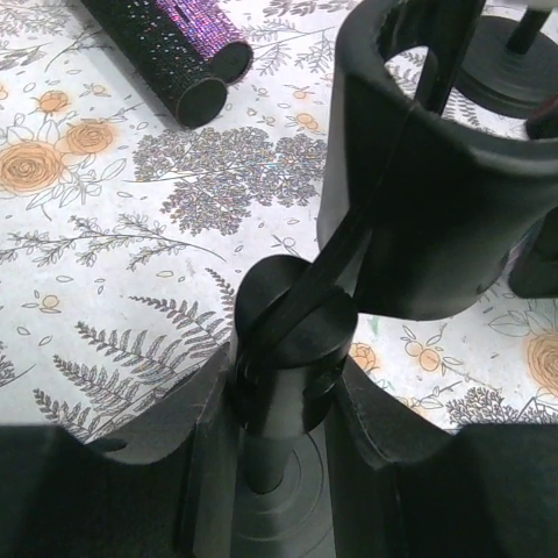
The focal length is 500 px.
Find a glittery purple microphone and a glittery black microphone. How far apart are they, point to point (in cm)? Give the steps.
Glittery purple microphone: at (209, 31), depth ≈ 32.6 cm
Glittery black microphone: at (144, 34), depth ≈ 31.8 cm
Difference in the image plane ≈ 4.1 cm
Depth difference = 32.6 - 31.8 = 0.8 cm
Distance = √(difference in the image plane² + depth difference²) = √(4.1² + 0.8²) = 4.2 cm
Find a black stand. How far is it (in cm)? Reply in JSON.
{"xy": [517, 70], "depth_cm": 38.2}
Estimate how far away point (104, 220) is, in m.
0.281
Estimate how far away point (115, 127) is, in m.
0.317
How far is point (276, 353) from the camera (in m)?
0.092
